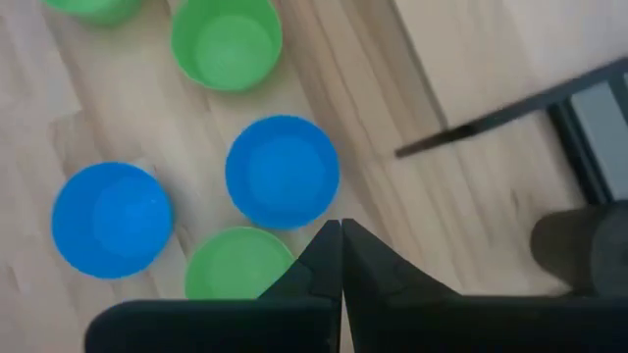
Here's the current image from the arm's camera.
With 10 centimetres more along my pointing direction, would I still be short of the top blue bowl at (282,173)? Yes.
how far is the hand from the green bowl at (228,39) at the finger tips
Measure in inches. 13 inches.
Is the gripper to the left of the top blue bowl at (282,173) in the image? No.
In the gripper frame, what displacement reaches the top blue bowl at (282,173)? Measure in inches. 2 inches to the left, 3 inches down and 10 inches forward.
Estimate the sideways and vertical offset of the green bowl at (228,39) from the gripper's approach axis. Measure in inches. 4 inches to the left and 3 inches up.
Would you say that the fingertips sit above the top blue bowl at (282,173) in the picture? No.
